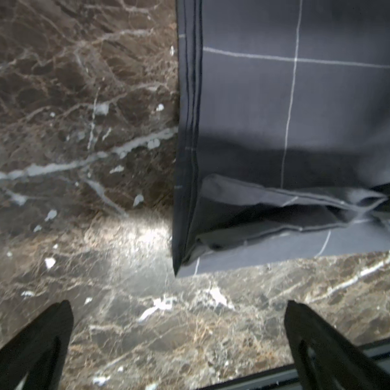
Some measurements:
Q1. Where is the pillowcase seen at x=346, y=101 vertically relative to where my hand is pointing, in the wrist camera image? Use millimetres. Roughly is fine. Digits only. Positive means up.
A1. 72

Q2. What left-right shift would put the TCP in line with the pillowcase seen at x=346, y=101? Use millimetres. Roughly is fine. Digits only. Count right as positive.
A2. 109

Q3. Along the tool's pointing axis, how far past the tip is the pillowcase seen at x=346, y=101? Use millimetres. Roughly is fine. Digits only.
A3. 92

